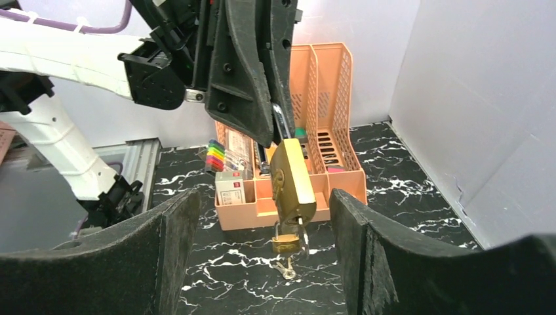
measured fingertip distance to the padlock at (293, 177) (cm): 1.9
